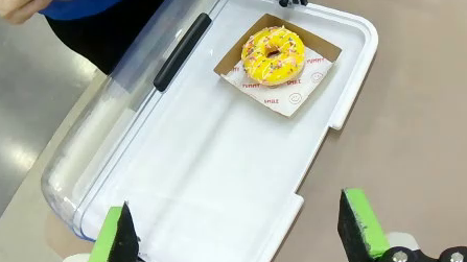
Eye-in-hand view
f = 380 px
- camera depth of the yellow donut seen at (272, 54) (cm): 54.8
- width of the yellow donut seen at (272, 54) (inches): 3.5
